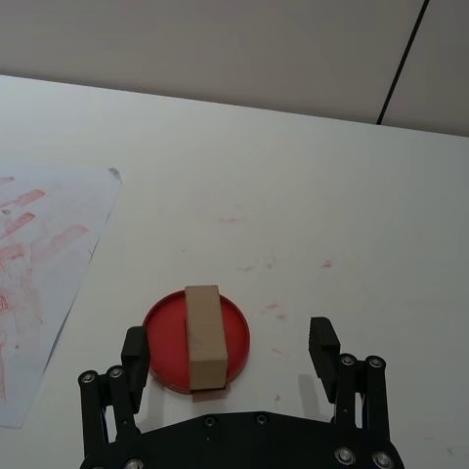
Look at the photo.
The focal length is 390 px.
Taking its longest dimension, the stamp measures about 0.056 meters.
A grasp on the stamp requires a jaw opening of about 0.019 meters.
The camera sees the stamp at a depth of 0.197 meters.
